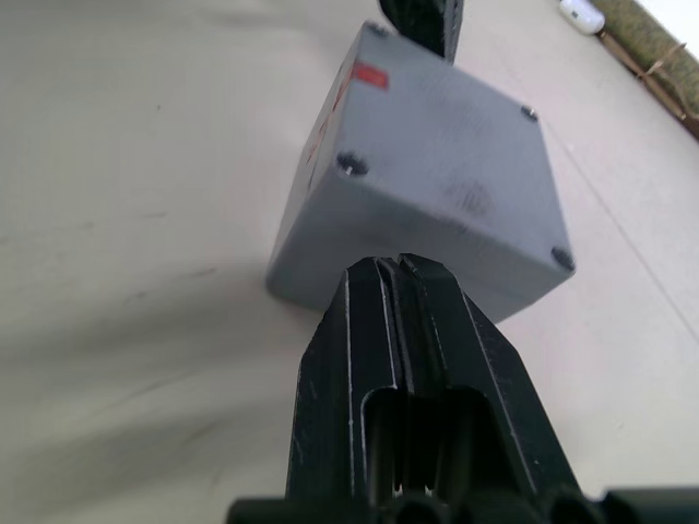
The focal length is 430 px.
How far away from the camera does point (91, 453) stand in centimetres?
8.3

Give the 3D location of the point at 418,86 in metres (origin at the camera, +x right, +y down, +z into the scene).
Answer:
(0.020, -0.052, 0.127)

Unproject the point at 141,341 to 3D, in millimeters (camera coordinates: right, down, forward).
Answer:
(-49, 19, 99)

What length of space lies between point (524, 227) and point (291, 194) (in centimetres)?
7.0

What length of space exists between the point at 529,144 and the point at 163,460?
135mm

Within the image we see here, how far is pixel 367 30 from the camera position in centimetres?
13.2

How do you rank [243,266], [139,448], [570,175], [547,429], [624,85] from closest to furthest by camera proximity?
[547,429] < [139,448] < [243,266] < [570,175] < [624,85]

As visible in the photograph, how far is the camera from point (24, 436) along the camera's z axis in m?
0.079

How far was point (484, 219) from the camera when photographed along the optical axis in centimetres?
10.3

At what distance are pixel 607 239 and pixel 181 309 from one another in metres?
0.222

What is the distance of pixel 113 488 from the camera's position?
82 mm

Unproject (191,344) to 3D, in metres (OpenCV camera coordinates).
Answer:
(-0.039, 0.021, 0.104)

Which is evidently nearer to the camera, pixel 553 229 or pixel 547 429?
pixel 547 429

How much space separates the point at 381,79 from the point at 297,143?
0.047 metres

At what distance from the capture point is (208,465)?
0.091 m

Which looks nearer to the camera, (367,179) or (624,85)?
(367,179)

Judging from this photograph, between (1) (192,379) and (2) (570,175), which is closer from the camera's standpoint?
(1) (192,379)

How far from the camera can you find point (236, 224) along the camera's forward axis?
0.419ft

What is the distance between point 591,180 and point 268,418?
25.0 cm

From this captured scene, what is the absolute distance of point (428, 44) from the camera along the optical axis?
155 mm

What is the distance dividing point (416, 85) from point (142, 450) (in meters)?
0.117

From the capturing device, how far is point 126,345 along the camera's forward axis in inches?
3.80

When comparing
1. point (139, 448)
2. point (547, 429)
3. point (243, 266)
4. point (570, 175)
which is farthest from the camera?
point (570, 175)
